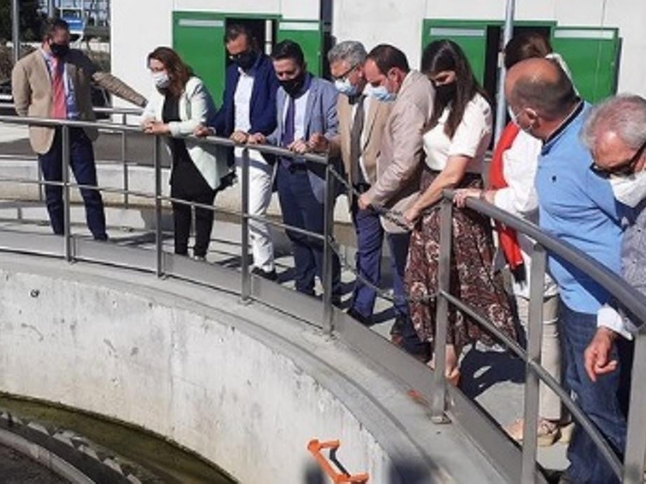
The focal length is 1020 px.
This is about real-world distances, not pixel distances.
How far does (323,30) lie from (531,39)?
460 inches

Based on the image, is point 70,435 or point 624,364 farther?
point 70,435

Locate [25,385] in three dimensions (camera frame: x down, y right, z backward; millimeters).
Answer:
(894, -1847, -6371)

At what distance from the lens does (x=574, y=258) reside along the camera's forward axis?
104 inches

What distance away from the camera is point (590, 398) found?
10.4 ft

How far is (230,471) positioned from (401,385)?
1411mm

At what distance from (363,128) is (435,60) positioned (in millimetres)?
863

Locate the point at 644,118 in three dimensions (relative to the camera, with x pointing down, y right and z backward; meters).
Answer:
(-0.35, 0.90, -2.82)

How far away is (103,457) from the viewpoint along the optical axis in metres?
5.59

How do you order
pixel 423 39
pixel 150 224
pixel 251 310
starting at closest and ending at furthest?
pixel 251 310, pixel 150 224, pixel 423 39

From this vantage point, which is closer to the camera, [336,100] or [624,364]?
[624,364]

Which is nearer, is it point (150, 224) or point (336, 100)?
point (336, 100)

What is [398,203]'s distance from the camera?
181 inches

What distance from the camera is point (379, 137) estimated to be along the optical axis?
4.91m

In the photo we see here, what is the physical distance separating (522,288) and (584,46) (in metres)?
11.7

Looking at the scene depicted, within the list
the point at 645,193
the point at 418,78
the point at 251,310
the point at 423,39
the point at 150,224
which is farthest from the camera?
the point at 423,39

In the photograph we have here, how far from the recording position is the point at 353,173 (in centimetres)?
503

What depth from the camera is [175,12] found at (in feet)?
51.9

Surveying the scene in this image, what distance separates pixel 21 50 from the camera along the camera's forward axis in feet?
50.5

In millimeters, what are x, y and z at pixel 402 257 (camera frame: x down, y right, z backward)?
(75, 380, -4891)

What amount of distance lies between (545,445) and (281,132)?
8.40 feet

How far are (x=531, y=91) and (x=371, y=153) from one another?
5.62 feet

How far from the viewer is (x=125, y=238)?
25.0 ft
